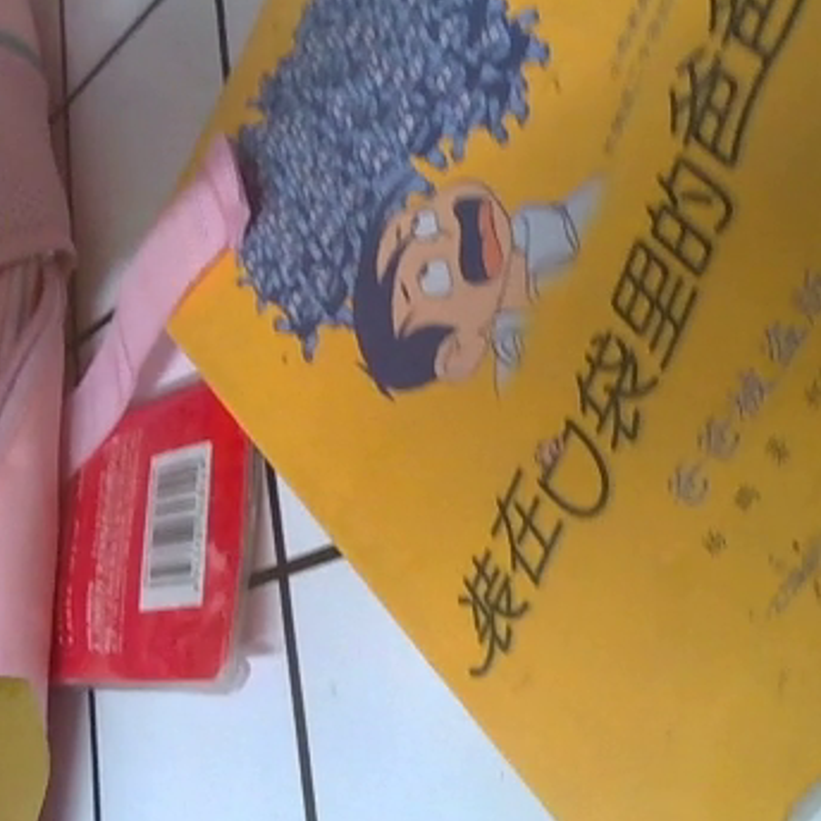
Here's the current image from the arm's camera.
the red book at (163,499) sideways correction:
Left 7.3 cm.
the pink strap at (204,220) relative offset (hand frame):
Left 5.8 cm, up 0.1 cm and forward 16.1 cm.
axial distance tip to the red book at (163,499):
14.5 cm.
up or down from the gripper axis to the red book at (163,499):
Down.
